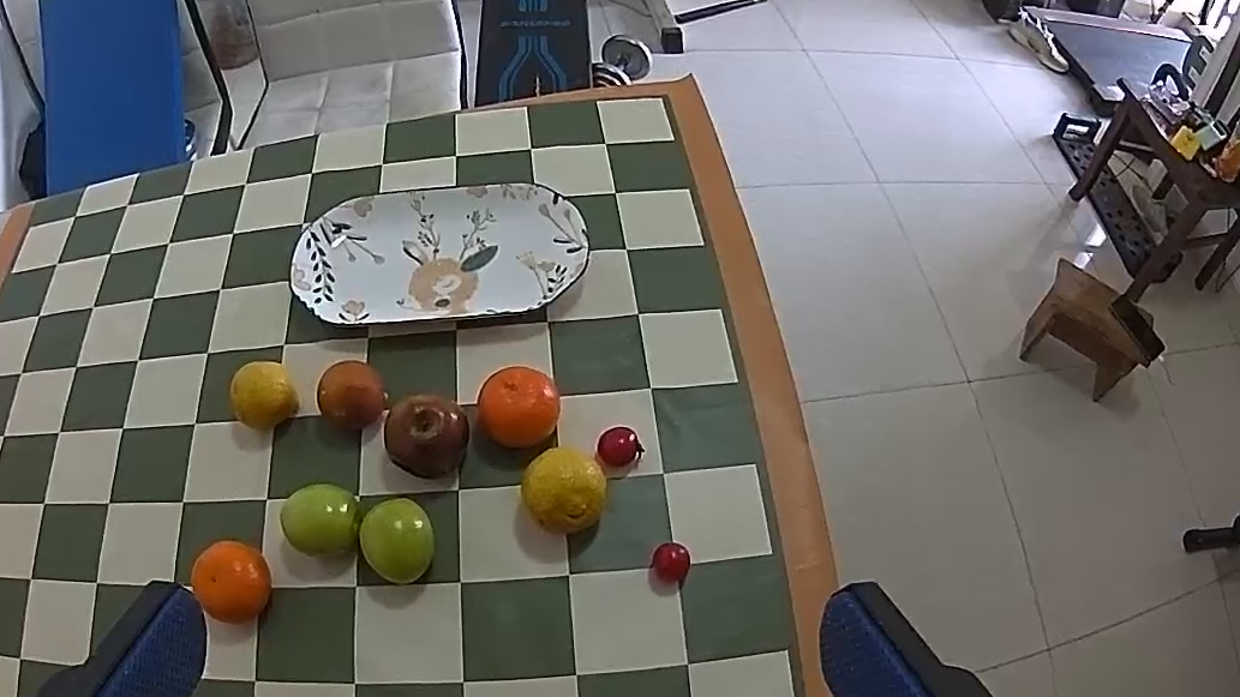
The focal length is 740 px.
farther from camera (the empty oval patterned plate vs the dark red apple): the empty oval patterned plate
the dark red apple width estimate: 6 centimetres
